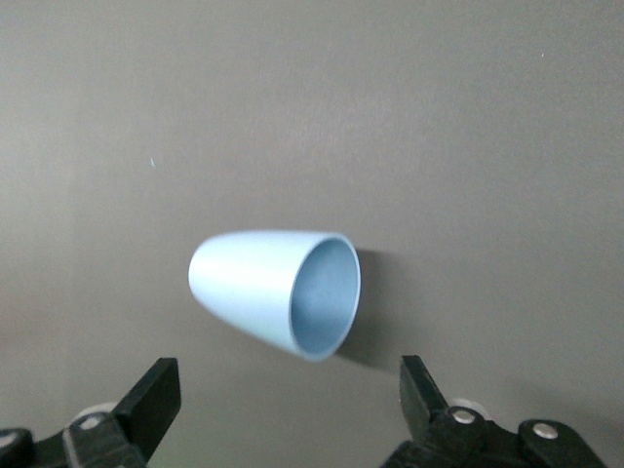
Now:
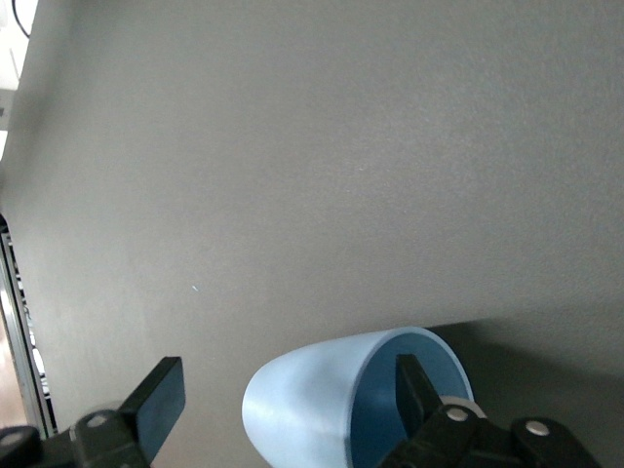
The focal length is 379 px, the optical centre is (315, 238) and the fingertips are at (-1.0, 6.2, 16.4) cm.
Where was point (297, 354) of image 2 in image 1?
[244, 237]
